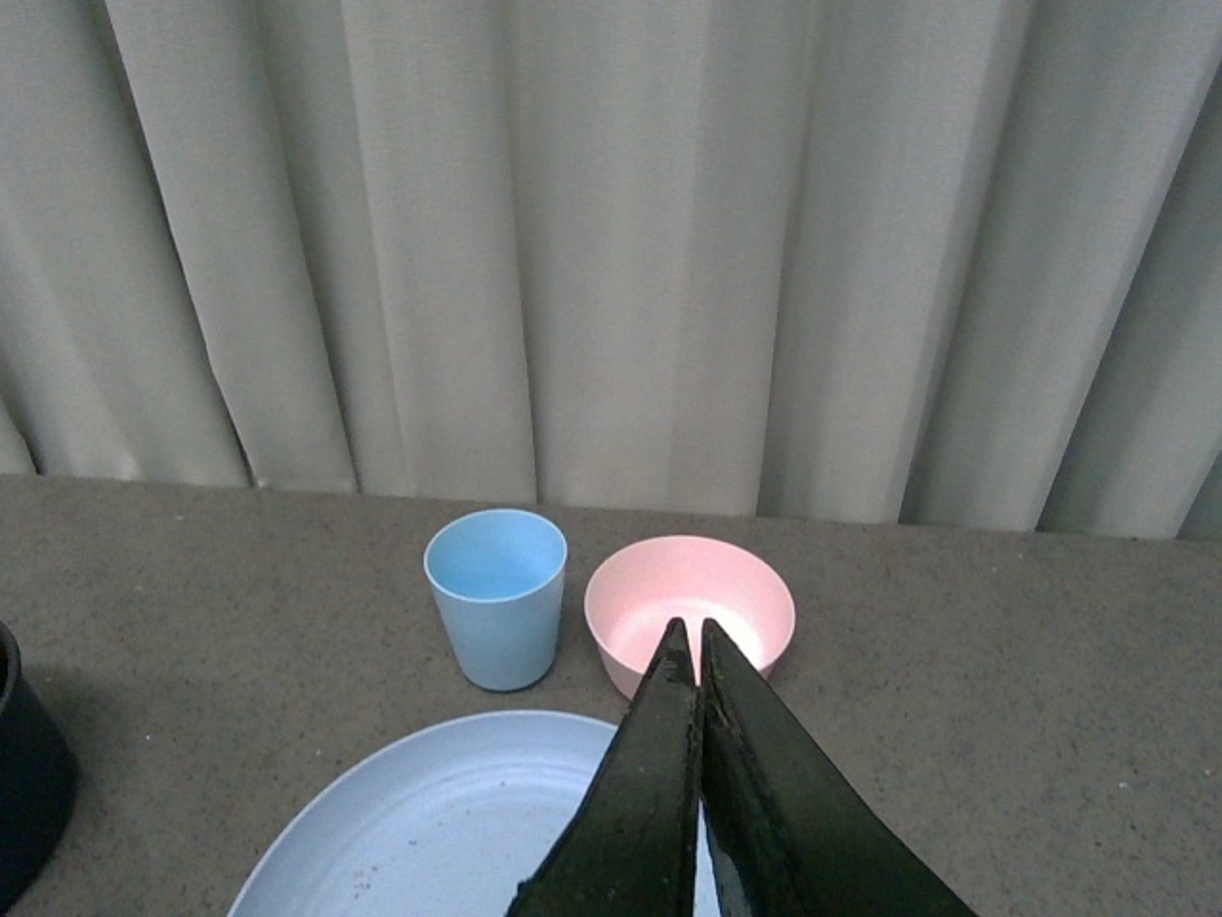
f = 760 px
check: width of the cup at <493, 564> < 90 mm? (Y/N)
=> Y
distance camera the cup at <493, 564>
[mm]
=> 449 mm
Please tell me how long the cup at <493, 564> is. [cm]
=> 10 cm
